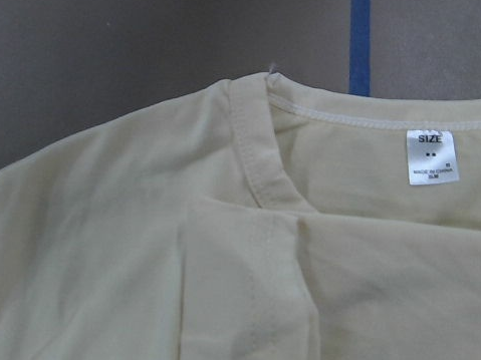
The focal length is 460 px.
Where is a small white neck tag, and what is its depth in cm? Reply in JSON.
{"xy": [431, 147], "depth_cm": 21.2}
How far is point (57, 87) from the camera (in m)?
0.245
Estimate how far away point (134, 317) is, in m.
0.194
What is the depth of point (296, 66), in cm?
23.6
